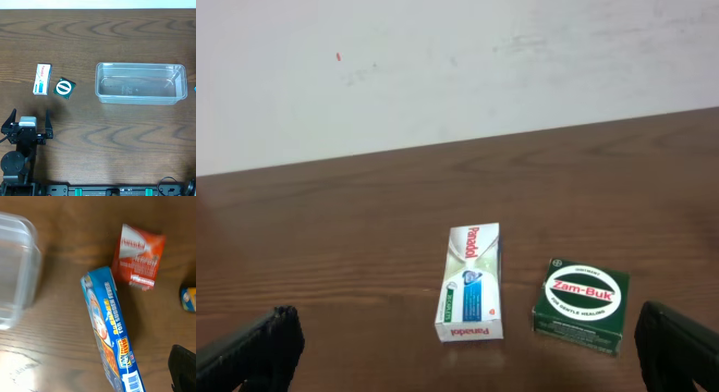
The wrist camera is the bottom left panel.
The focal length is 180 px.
Hey, is the hand aimed at the blue box at (111, 331) to within about 40mm?
[A] Yes
[B] No
Answer:
B
Tell me the distance from the viewpoint to the blue box at (111, 331).
[A] 34mm
[B] 110mm
[C] 198mm
[D] 61mm
Answer:
C
From the jaws, how far left or right is the red box at (140, 256)?
[A] right by 88mm
[B] left by 88mm
Answer:
A
Determine the axial distance between the fingertips and the red box at (140, 256).
[A] 195mm
[B] 536mm
[C] 323mm
Answer:
A
Tell me the up/down offset of the red box at (140, 256) relative to the end effector's line of sight in the wrist image.
Answer:
up by 11mm
